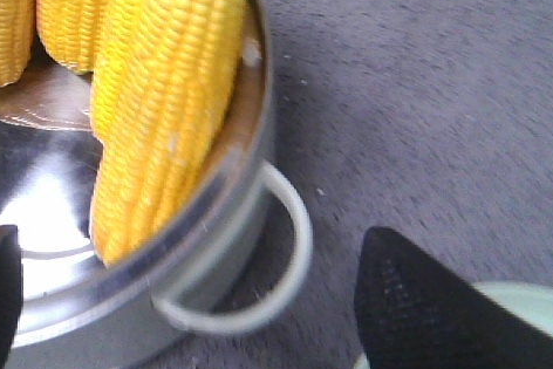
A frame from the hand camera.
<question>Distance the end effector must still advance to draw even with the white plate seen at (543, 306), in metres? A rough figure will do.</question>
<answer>approximately 0.14 m</answer>
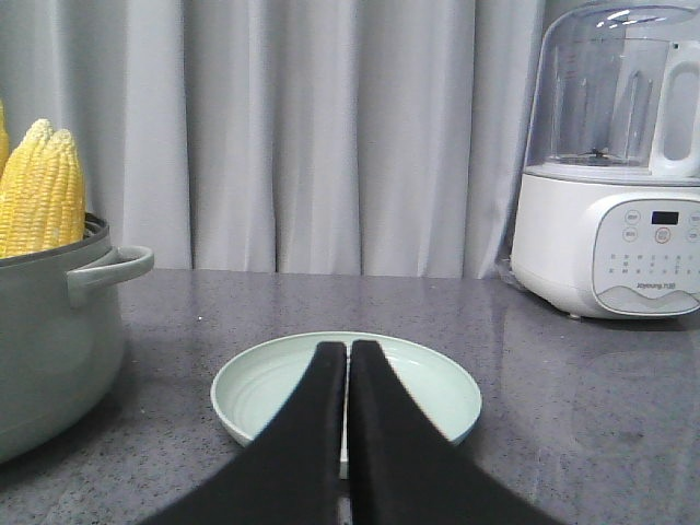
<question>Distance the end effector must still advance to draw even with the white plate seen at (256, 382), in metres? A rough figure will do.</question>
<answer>approximately 0.27 m</answer>
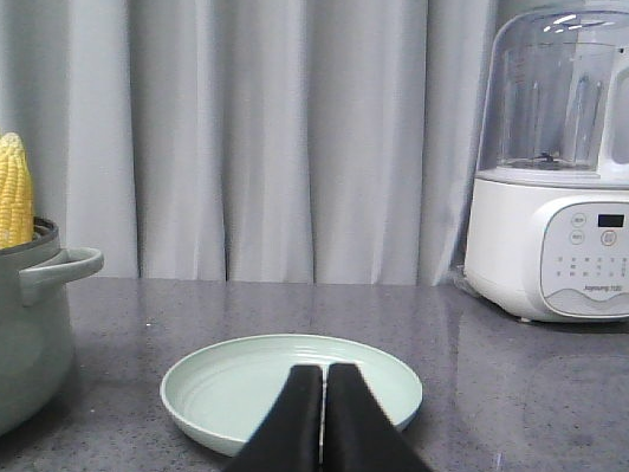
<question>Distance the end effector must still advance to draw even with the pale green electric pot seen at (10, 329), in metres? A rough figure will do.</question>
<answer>approximately 0.23 m</answer>
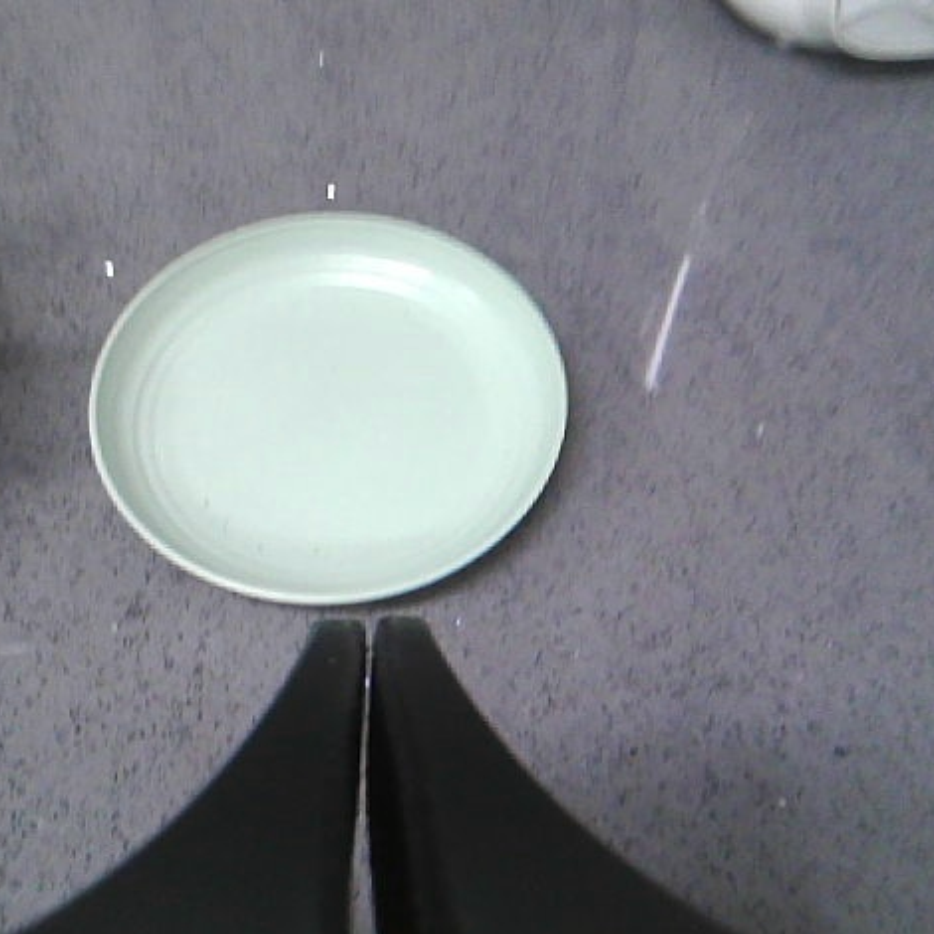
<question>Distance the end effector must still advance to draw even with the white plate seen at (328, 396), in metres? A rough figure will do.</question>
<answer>approximately 0.30 m</answer>
